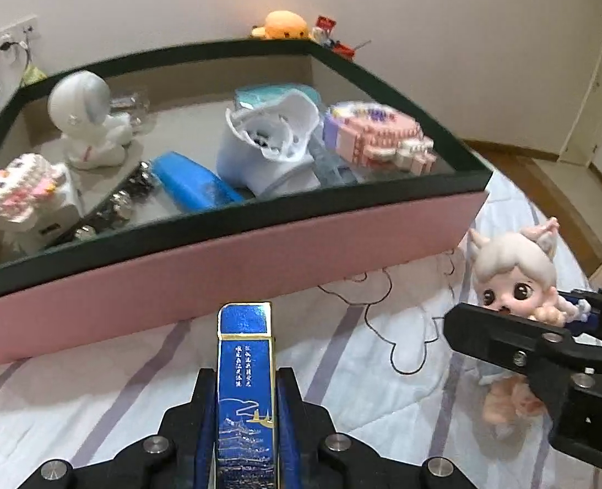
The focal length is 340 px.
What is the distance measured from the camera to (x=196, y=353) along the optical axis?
13.1 centimetres

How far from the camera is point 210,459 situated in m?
0.077

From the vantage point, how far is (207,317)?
5.66 inches

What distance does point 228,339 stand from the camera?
112 millimetres

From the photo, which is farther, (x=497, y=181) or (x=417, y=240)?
(x=497, y=181)

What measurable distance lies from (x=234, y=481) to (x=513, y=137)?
2.597m

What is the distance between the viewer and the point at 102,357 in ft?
0.397

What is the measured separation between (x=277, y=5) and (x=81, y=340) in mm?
1291

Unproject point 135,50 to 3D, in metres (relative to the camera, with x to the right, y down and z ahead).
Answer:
(-0.532, -0.706, 0.948)

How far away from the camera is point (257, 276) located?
13.9 centimetres

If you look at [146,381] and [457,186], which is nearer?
[146,381]

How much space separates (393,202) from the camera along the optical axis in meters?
0.141

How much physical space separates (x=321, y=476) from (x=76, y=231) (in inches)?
6.23

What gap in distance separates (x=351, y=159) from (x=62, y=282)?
0.137m

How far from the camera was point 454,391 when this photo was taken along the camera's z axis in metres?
0.135

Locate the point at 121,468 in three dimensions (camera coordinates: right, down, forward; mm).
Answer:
(-39, 50, 56)

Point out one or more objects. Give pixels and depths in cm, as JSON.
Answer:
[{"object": "white gadget", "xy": [272, 144], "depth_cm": 18.3}, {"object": "blue case", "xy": [190, 185], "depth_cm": 17.1}]

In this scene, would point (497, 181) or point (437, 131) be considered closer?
point (437, 131)
